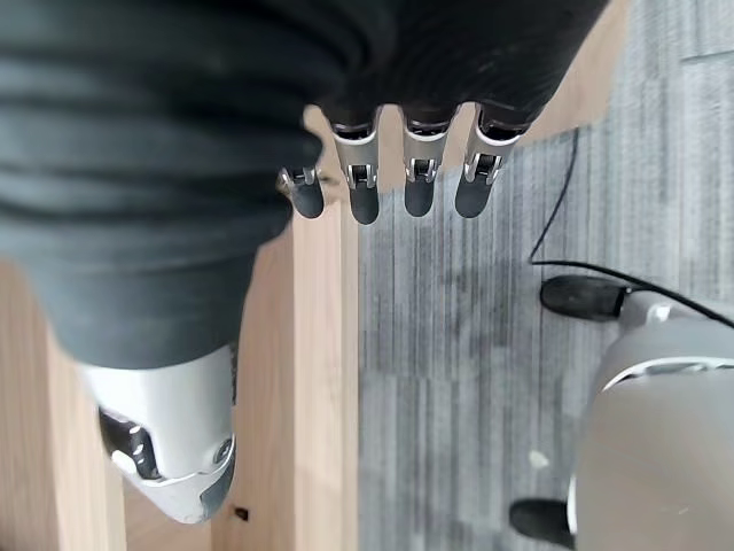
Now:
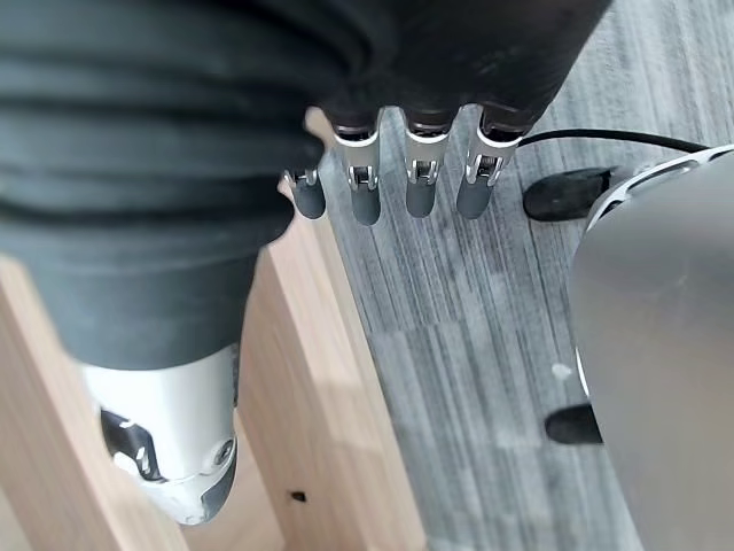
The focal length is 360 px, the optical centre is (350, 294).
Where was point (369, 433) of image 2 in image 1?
[334, 467]
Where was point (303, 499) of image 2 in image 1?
[245, 518]
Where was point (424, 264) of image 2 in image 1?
[434, 318]
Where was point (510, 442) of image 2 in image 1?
[471, 518]
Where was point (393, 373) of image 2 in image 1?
[374, 415]
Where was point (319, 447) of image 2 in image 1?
[279, 467]
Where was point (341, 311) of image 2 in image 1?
[342, 339]
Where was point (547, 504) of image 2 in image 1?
out of view
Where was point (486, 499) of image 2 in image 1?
out of view
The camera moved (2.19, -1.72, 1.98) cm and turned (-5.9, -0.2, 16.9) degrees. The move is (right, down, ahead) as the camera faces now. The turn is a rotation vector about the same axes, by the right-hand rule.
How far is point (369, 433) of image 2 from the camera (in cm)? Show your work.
Same point in image 1: (334, 467)
Lens distortion: small
Without the rotation = (334, 467) rotated by (5.9, 0.2, -16.9) degrees = (379, 421)
Parallax in y = 421 - 433 = -12 px
Pixels from centre = 421 - 294 = 127 px
Depth = (focal length · move down - pixels from centre · move ahead) / parallax = (360 · (-1.72) - 127 · 1.98) / (-12) = (-619.2 - 251.46) / (-12) = -870.66 / (-12) = 72.6 cm
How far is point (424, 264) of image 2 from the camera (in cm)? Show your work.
Same point in image 1: (434, 318)
Lens distortion: small
Without the rotation = (434, 318) rotated by (5.9, 0.2, -16.9) degrees = (433, 256)
Parallax in x = 433 - 424 = 9 px, too small to triangulate
Depth ≈ 65.7 cm
